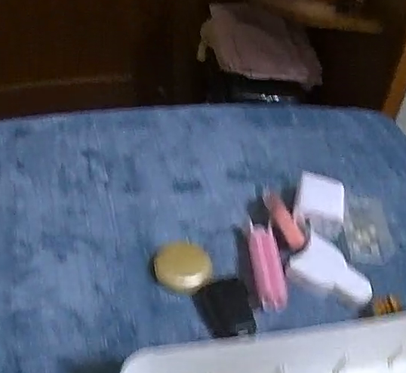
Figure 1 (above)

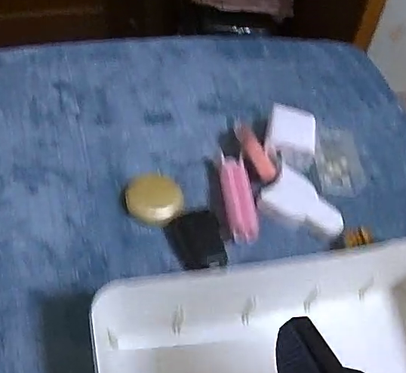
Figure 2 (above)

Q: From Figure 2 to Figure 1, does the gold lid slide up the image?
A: No
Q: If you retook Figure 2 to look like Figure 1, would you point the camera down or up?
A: Up
